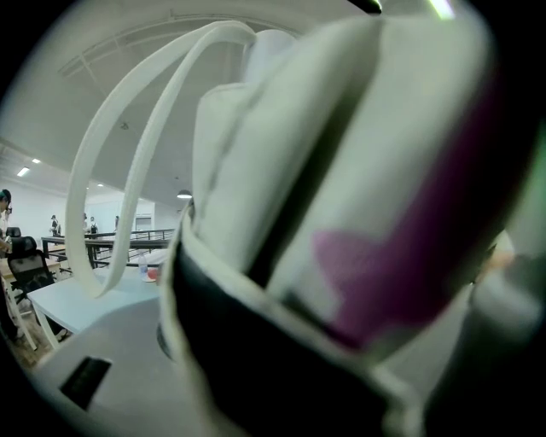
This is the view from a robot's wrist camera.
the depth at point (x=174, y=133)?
Around 2.624 m.
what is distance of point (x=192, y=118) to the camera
About 2.361 m.
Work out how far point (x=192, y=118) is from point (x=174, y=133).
Somewhere around 0.775 m.
